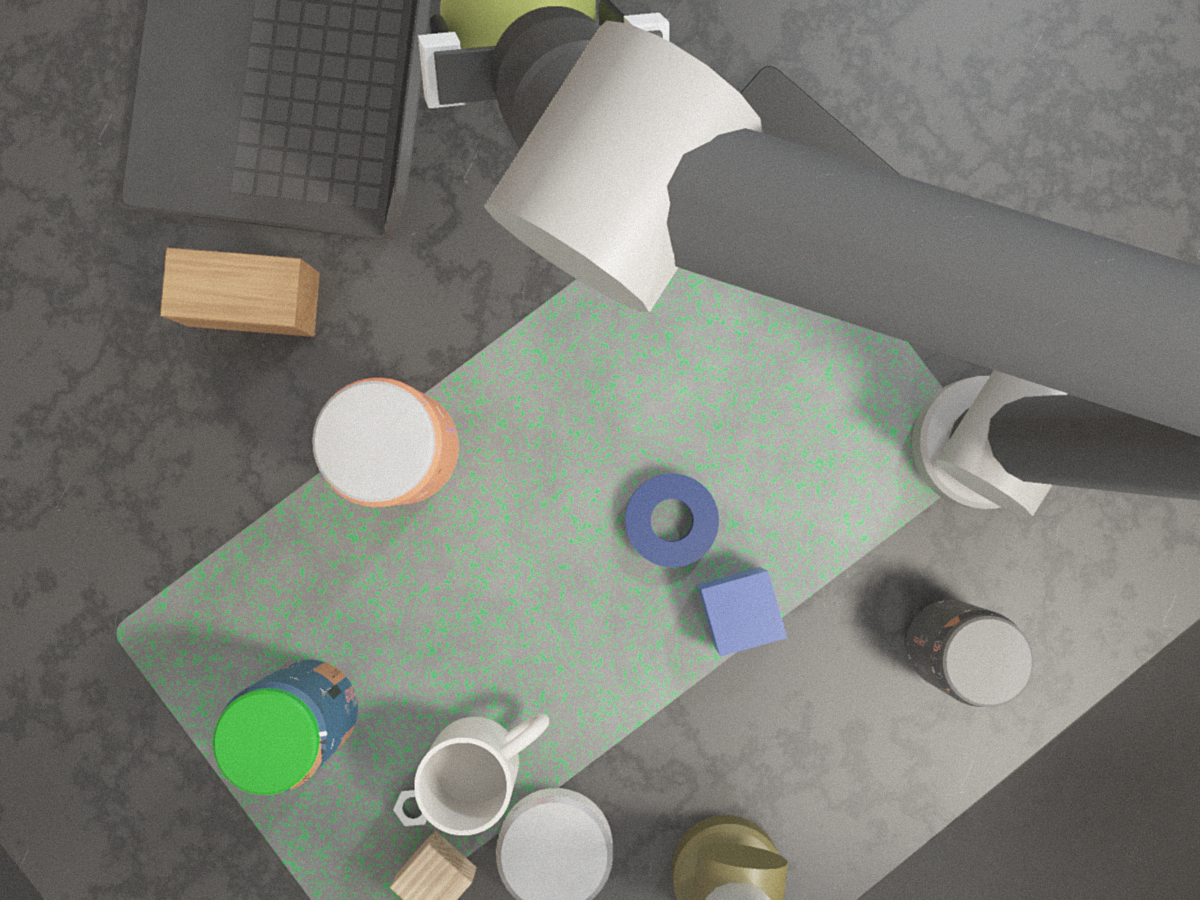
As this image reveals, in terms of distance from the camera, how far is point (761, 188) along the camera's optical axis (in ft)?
1.613

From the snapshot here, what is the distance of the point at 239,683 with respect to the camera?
104.4 cm

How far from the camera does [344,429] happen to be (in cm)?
91.2

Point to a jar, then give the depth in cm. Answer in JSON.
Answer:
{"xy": [970, 653], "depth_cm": 93.7}

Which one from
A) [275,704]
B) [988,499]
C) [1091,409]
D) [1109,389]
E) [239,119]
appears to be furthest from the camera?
[239,119]

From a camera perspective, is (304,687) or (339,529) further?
(339,529)

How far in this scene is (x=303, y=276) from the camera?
3.279 ft

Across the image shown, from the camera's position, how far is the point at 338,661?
1044 millimetres

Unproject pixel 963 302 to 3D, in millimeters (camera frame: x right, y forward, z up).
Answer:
(126, 482, 51)

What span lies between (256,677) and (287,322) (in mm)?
271

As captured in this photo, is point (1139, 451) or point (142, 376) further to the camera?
point (142, 376)

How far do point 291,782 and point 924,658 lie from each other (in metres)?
0.443

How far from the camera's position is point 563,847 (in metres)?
1.006

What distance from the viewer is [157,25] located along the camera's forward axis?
1046mm

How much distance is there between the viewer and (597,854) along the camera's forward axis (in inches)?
39.61

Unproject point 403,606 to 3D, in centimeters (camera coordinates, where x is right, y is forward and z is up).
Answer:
(-14.8, 104.5, -11.8)

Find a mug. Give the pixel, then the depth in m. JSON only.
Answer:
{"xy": [472, 772], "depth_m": 1.038}

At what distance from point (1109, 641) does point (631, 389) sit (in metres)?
0.408

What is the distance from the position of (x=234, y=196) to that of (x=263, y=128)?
0.183ft
